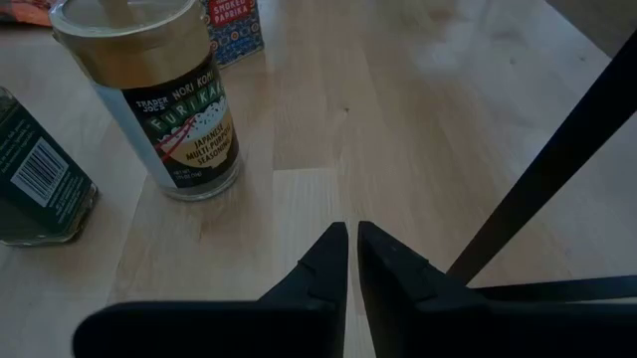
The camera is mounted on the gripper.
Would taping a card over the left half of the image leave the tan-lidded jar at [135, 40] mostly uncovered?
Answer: no
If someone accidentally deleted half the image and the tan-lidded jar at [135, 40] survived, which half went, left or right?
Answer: right
